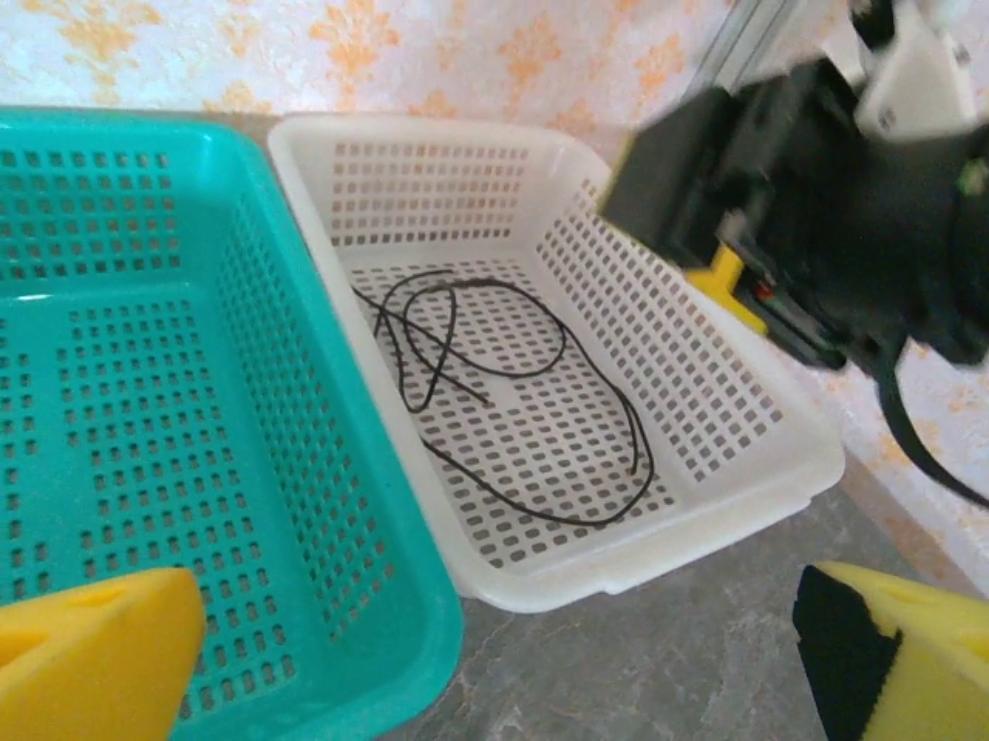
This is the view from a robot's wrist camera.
Q: is the teal basket at (93, 388) more right than the gripper fingers
Reply YES or NO.
A: NO
Q: Looking at this photo, what's the depth of the teal basket at (93, 388) in cm? Digits only.
A: 34.4
